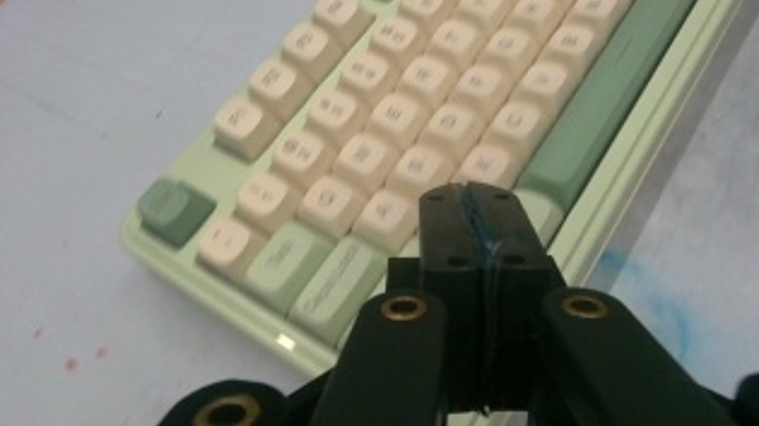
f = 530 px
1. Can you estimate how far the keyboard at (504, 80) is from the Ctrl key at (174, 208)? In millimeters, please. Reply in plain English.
The direct distance between the Ctrl key at (174, 208) and the keyboard at (504, 80) works out to 116 mm.
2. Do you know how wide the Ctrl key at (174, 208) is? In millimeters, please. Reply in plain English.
A gripper closing on the Ctrl key at (174, 208) needs an opening of about 19 mm.
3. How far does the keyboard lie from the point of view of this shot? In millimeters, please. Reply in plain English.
In camera coordinates, the keyboard has a depth of 176 mm.
